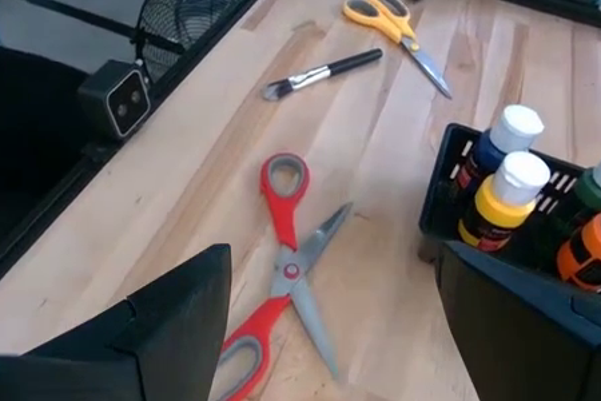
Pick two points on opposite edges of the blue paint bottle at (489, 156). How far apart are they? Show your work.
Real size ≈ 8.2 cm
Edge pixels: (452, 199), (532, 109)
Size in the image = √((532 − 452)² + (199 − 109)²) = 120 px
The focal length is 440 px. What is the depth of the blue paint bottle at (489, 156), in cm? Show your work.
Depth = focal length × real size / size in the image = 440 × 8.2 / 120 = 30.1 cm
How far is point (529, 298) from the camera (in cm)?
7.6
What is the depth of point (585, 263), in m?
0.269
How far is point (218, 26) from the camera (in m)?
0.474
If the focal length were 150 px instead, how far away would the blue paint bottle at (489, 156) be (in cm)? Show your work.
Depth = focal length × real size / size in the image = 150 × 8.2 / 120 = 10.2 cm
